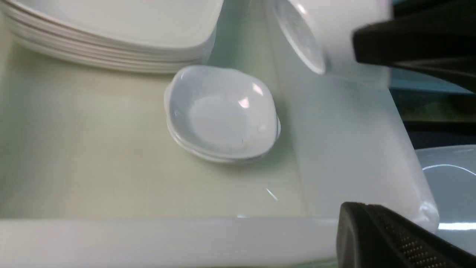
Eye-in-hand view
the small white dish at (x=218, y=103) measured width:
12.5 centimeters
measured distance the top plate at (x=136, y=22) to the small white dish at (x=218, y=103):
12.6 centimeters
